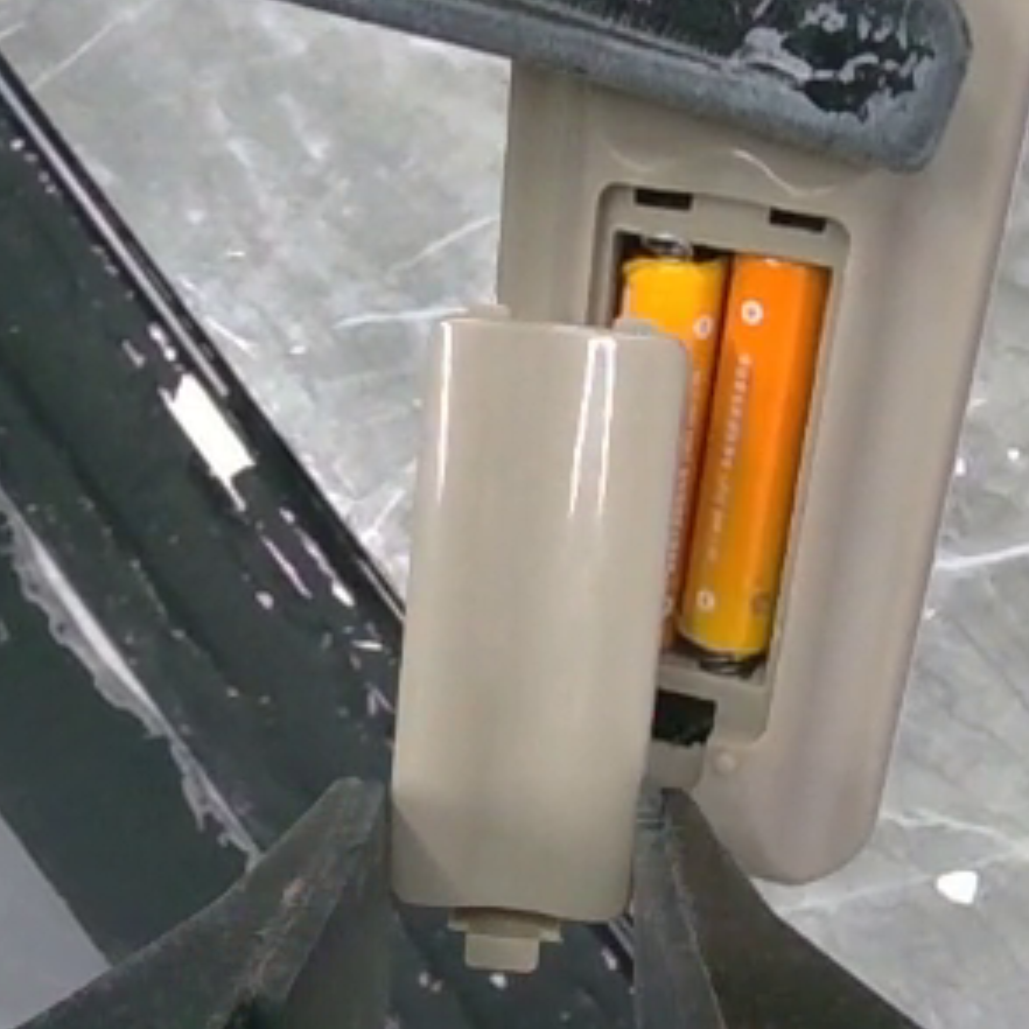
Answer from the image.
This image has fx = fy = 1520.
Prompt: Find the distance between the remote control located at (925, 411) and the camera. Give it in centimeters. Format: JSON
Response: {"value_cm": 14.6}

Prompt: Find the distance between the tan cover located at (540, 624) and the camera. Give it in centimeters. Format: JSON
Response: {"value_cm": 14.0}

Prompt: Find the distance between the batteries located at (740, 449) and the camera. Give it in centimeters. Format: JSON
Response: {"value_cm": 14.8}

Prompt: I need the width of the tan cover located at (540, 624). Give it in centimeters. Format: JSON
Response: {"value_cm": 2.4}

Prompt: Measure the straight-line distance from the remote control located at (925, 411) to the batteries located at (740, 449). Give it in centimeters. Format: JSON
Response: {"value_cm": 1.8}

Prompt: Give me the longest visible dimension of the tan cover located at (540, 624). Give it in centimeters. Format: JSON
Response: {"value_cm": 6.3}

